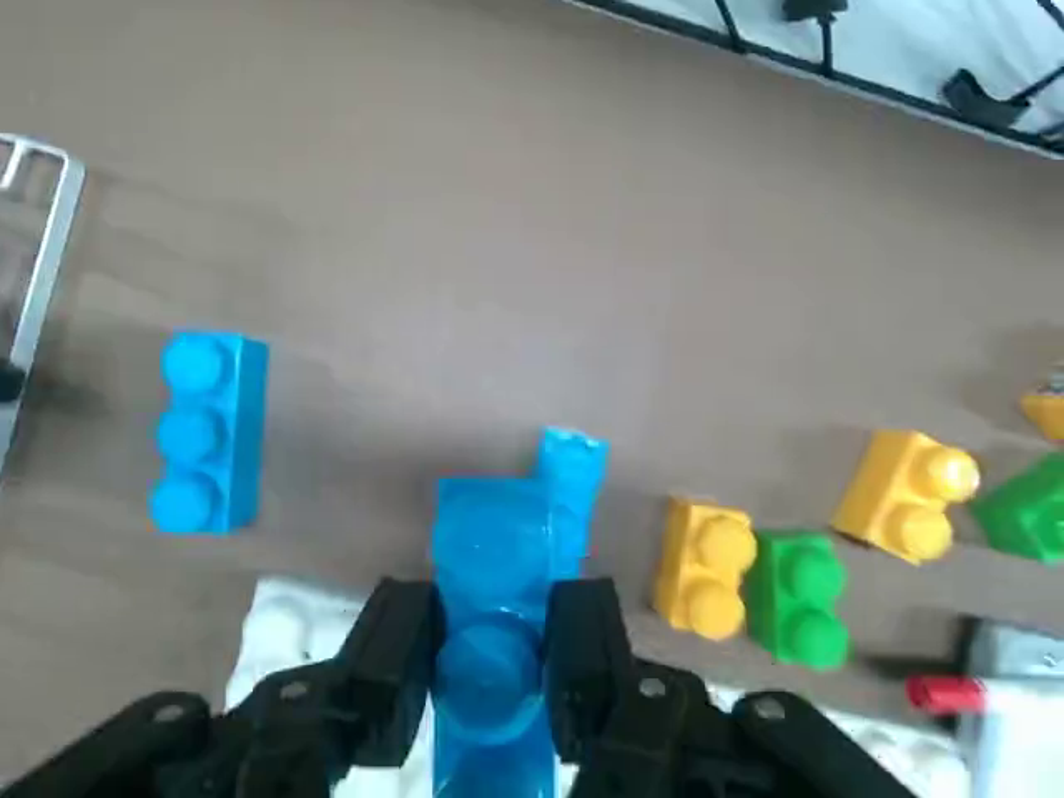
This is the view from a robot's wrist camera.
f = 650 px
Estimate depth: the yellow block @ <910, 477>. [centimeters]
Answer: About 32.7 centimeters from the camera.
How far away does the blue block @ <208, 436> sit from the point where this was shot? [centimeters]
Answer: The blue block @ <208, 436> sits about 28.7 centimeters away.
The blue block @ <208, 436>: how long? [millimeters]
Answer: Probably 91 millimeters.
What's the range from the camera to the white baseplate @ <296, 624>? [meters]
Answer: It's about 0.304 meters away.
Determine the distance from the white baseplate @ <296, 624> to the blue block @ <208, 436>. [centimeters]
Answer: Best guess: 9.7 centimeters.
